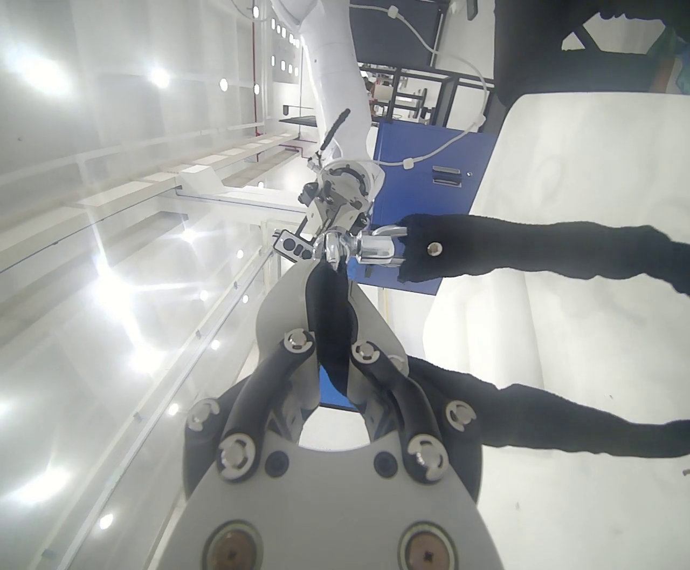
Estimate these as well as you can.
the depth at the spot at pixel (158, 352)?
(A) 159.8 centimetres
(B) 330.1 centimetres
B
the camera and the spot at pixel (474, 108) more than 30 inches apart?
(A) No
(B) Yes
B
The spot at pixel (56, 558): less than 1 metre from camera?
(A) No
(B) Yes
A
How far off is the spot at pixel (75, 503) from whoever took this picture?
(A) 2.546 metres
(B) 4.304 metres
A
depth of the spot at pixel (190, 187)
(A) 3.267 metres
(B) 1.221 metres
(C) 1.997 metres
A
